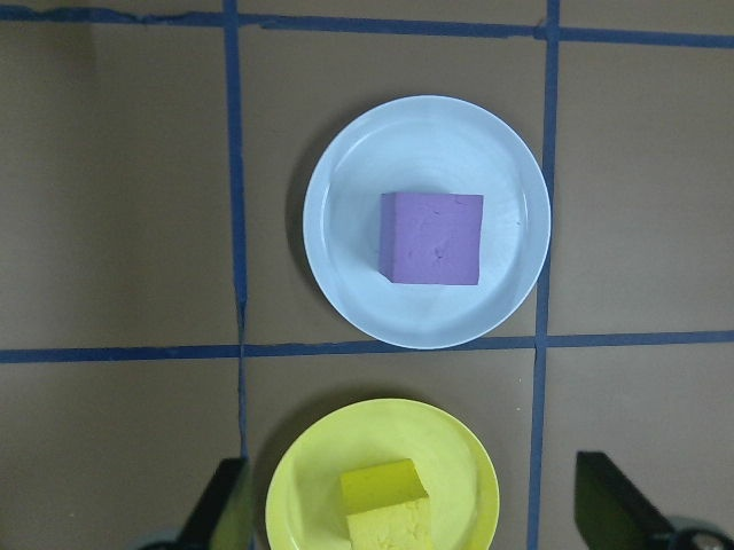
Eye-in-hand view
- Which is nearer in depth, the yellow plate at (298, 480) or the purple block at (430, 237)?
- The purple block
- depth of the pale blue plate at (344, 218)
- 41 centimetres
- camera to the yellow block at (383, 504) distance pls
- 39 centimetres
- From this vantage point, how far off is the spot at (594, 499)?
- 13 centimetres
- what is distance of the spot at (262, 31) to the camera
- 39 centimetres
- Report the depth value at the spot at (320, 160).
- 40 centimetres
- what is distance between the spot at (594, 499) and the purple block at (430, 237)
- 24 centimetres
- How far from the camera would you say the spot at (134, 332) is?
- 41 centimetres
